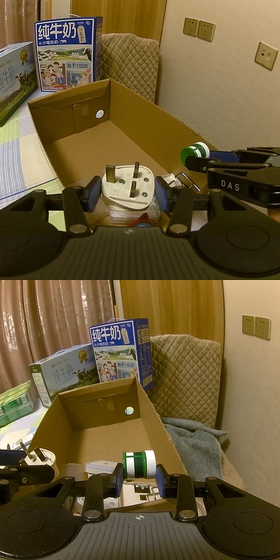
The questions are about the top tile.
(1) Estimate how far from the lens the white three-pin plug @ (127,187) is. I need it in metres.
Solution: roughly 0.139m
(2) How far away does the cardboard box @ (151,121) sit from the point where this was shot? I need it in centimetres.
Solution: roughly 35.1cm
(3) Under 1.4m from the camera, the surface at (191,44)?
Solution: yes
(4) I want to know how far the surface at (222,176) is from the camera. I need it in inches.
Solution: roughly 5.3in
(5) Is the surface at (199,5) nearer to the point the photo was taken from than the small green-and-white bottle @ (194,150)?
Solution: no
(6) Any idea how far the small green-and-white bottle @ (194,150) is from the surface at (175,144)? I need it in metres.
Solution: roughly 0.106m
